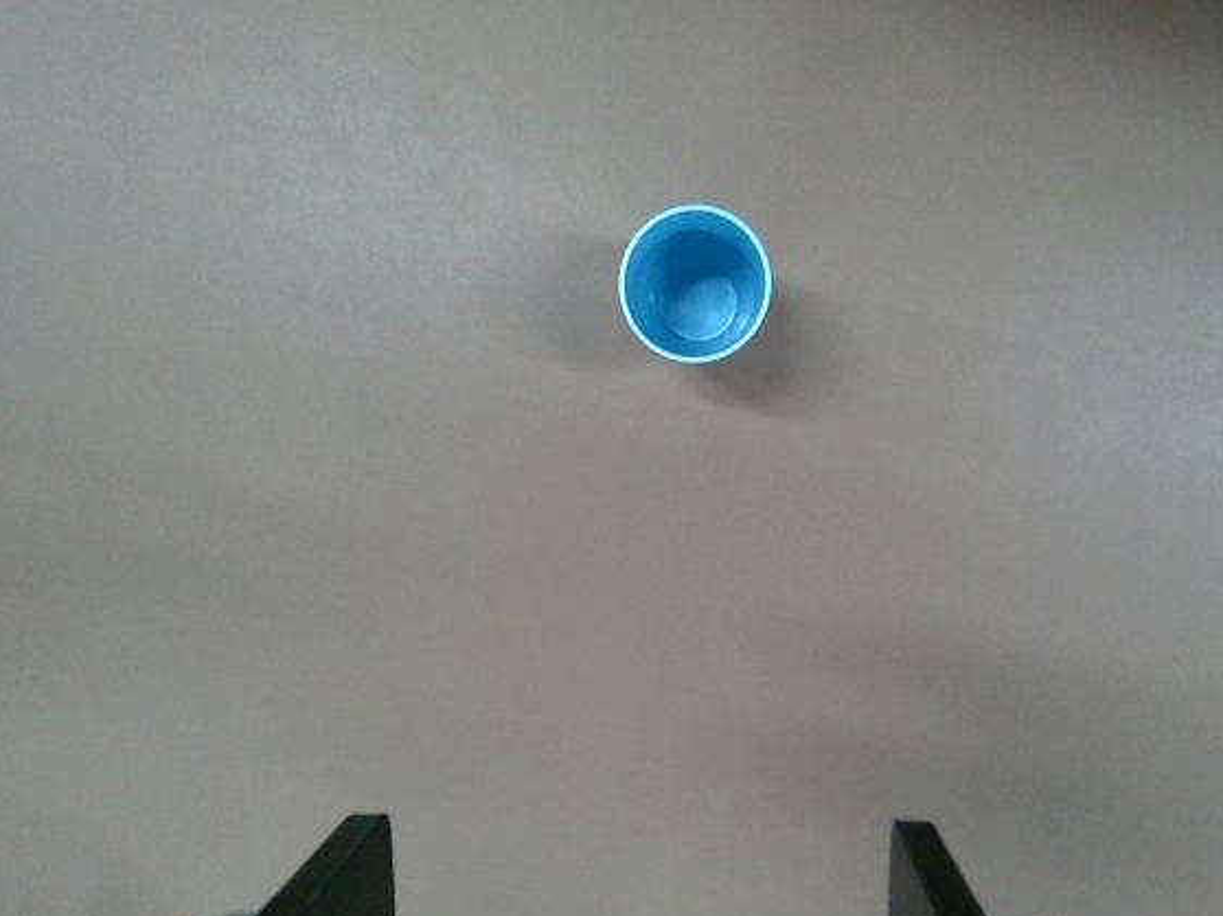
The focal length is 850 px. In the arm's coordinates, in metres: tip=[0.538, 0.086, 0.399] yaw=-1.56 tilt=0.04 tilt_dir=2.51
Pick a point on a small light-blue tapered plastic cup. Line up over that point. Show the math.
Small light-blue tapered plastic cup: pixel (695, 272)
Spot straight below the gripper: (695, 531)
Error right in the image ≈ 0.003 m
Error up in the image ≈ 0.165 m
Image right, in the arm's axes = (cos(yaw), sin(yaw)) = (cos(-1.56), sin(-1.56)) = (0.011, -1.000)
Image up, in the arm's axes = (-sin(yaw), cos(yaw)) = (1.000, 0.011)
Move = error right * image right + error up * image up = 0.003 * (0.011, -1.000) + 0.165 * (1.000, 0.011) = (0.165, -0.001) m
Target = tip + move = (0.538, 0.086) + (0.165, -0.001) = (0.703, 0.085) m
Distance to move = sqrt(0.165^2 + (-0.001)^2) = 0.165 m
Lined up to begin with (within 0.02 m)? 0.165 >= 0.02, so no
